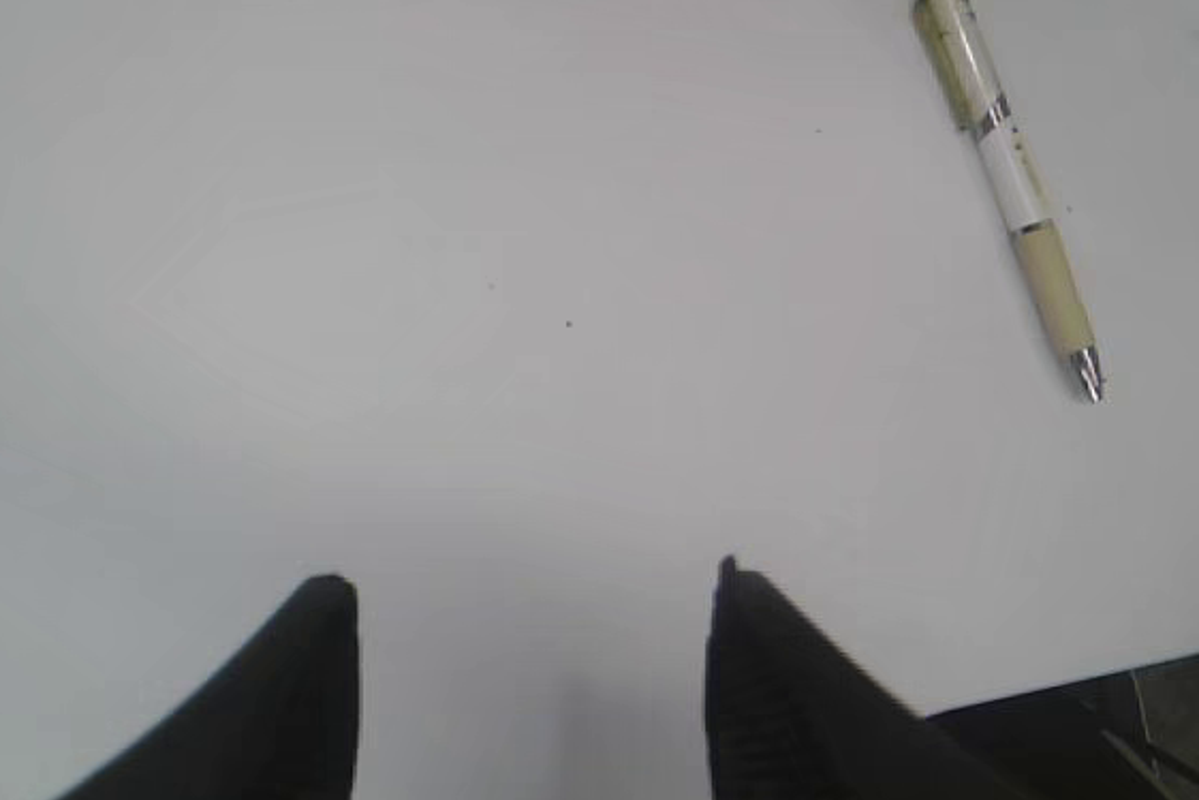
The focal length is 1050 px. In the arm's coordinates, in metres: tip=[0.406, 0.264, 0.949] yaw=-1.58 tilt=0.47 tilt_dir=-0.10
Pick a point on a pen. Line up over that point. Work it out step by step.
Pen: pixel (945, 16)
Spot straight below the gripper: (493, 542)
Gap right in the image ≈ 0.134 m
Gap up in the image ≈ 0.158 m
Image right, in the arm's axes = (cos(yaw), sin(yaw)) = (cos(-1.58), sin(-1.58)) = (-0.009, -1.000)
Image up, in the arm's axes = (-sin(yaw), cos(yaw)) = (1.000, -0.009)
Move = gap right * image right + gap up * image up = 0.134 * (-0.009, -1.000) + 0.158 * (1.000, -0.009) = (0.157, -0.135) m
Goal = tip + move = (0.406, 0.264) + (0.157, -0.135) = (0.563, 0.129) m
Length of the move = sqrt(0.157^2 + (-0.135)^2) = 0.207 m
Lined up before the move (within 0.02 m)? 0.207 >= 0.02, so no
